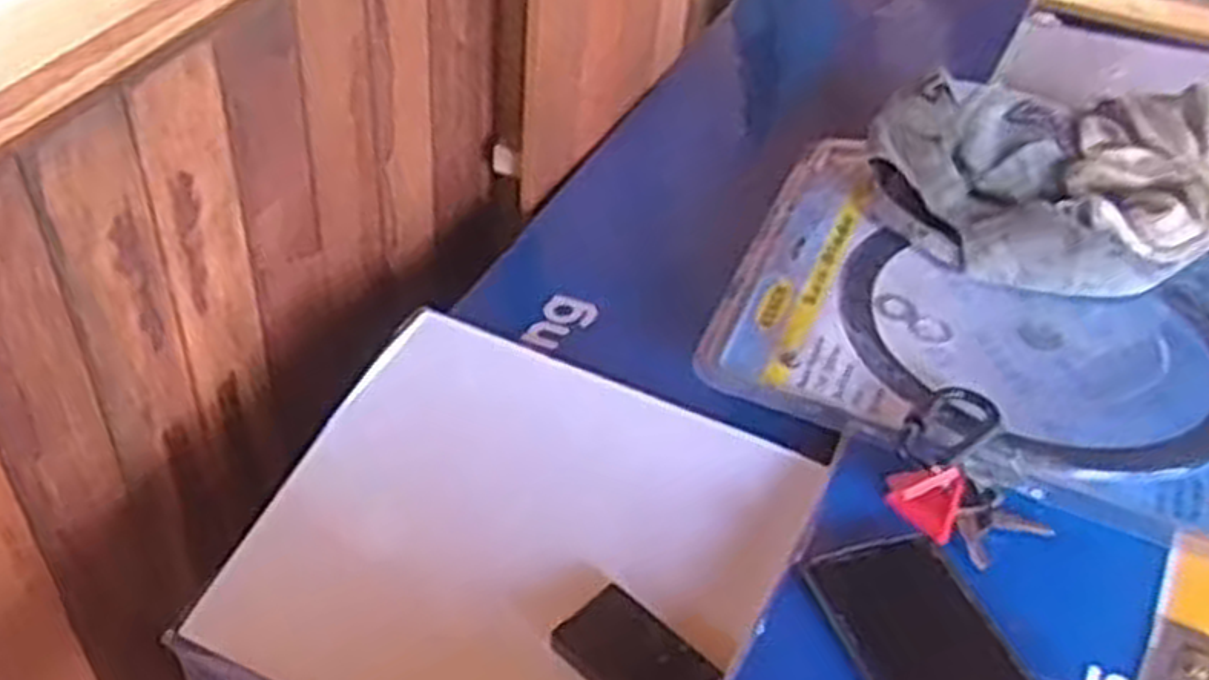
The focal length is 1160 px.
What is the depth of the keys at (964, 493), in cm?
61.6
